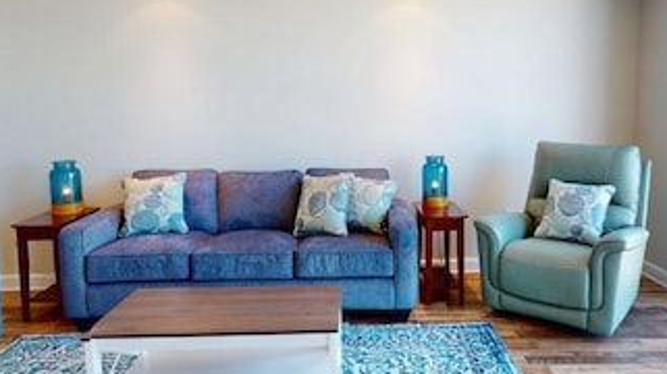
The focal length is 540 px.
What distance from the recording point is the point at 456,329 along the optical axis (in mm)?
3149

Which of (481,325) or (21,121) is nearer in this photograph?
(481,325)

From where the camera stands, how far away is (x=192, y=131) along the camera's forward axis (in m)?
4.12

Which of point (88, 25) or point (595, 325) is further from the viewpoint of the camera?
point (88, 25)

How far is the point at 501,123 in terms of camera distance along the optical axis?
13.4 feet

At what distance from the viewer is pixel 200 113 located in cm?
410

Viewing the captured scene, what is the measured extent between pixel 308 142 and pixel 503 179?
155cm

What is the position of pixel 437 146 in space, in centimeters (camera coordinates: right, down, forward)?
(82, -32, 412)

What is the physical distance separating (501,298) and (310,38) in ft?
7.41

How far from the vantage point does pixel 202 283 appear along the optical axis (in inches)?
130

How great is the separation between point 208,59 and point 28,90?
1258 millimetres

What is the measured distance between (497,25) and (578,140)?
1111mm

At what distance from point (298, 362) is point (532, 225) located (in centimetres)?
191

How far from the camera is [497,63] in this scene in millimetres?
4004

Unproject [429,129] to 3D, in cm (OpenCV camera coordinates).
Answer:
(76, -44, 410)

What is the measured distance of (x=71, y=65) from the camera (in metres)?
4.03

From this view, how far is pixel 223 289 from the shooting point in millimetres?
2722

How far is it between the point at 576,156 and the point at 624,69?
107 centimetres

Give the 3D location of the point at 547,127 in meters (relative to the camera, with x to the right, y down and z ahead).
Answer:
(1.70, -0.47, 4.08)

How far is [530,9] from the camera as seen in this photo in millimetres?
3929

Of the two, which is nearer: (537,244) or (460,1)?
(537,244)
